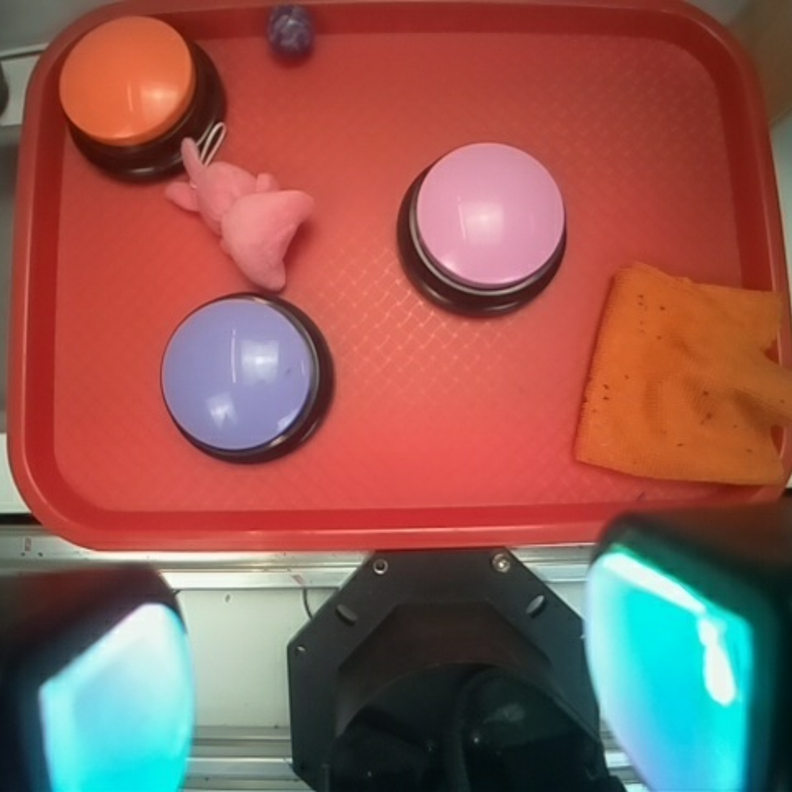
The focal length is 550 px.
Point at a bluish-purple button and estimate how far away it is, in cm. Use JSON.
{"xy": [241, 370], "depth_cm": 25.9}
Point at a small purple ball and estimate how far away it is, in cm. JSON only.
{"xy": [289, 28], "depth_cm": 28.3}
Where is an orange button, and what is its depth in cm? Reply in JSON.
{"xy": [129, 80], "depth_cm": 26.4}
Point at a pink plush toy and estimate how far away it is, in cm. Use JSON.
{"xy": [248, 215], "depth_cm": 25.7}
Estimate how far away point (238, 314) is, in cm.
26.2
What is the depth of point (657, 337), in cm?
27.8
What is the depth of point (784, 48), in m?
0.27
